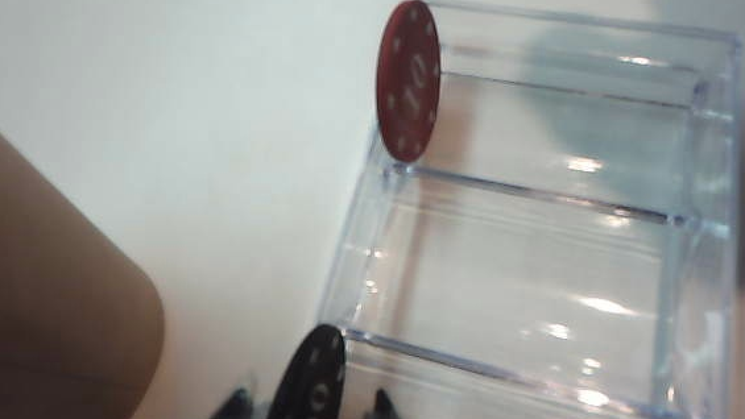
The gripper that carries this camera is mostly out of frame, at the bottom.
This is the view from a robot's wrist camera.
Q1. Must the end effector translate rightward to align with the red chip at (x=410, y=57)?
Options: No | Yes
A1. Yes

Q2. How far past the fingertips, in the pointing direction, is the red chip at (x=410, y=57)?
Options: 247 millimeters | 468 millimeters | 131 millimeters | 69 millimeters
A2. 69 millimeters

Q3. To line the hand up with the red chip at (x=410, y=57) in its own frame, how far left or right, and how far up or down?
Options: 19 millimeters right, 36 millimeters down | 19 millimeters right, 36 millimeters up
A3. 19 millimeters right, 36 millimeters up

